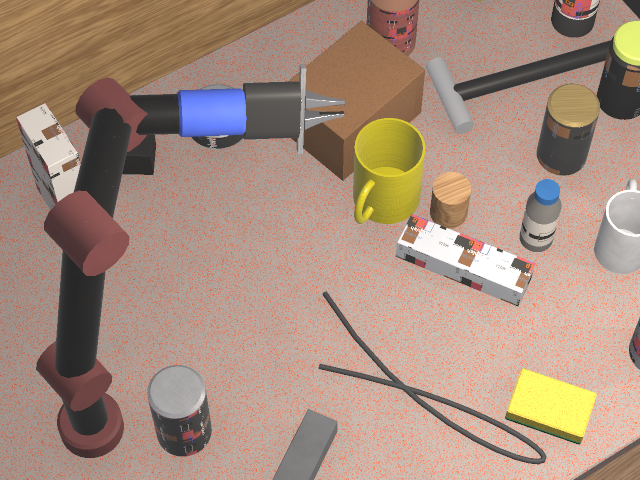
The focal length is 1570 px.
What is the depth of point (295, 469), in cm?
181.5
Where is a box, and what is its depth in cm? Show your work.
Position in the image: (465, 260)
Opposite edges: (401, 234), (527, 285)
Size in the image = √((527 − 401)² + (285 − 234)²) = 136 px
True size ≈ 16.9 cm
Depth = focal length × true size / size in the image = 1570 × 16.9 / 136 = 195.1 cm
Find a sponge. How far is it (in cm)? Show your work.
Position in the image: (550, 406)
Opposite edges: (513, 393), (588, 419)
Size in the image = √((588 − 513)² + (419 − 393)²) = 79 px
True size ≈ 9.2 cm
Depth = focal length × true size / size in the image = 1570 × 9.2 / 79 = 182.8 cm
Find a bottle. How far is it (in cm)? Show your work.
Position in the image: (541, 216)
Opposite edges: (525, 211), (558, 219)
Size in the image = √((558 − 525)² + (219 − 211)²) = 34 px
True size ≈ 4.2 cm
Depth = focal length × true size / size in the image = 1570 × 4.2 / 34 = 193.9 cm
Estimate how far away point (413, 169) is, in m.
1.925
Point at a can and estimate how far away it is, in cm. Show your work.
Position in the image: (567, 129)
Opposite edges: (543, 123), (592, 135)
Size in the image = √((592 − 543)² + (135 − 123)²) = 50 px
True size ≈ 6.4 cm
Depth = focal length × true size / size in the image = 1570 × 6.4 / 50 = 201.0 cm
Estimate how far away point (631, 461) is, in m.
2.790
